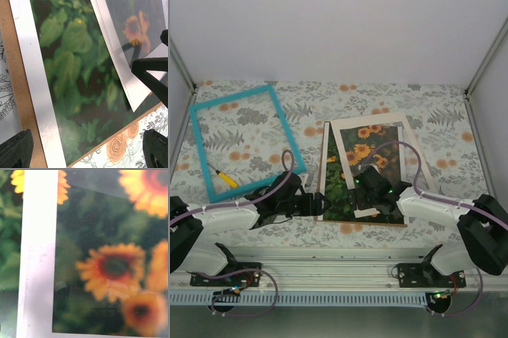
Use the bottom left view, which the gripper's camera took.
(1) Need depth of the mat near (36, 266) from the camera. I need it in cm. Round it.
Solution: ~12cm
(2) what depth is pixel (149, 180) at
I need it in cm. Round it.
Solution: ~13cm
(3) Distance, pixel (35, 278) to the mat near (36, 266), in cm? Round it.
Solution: ~1cm
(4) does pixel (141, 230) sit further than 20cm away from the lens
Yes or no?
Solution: no
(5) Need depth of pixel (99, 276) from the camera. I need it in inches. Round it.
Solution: ~5in
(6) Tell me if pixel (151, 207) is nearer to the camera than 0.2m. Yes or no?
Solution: yes
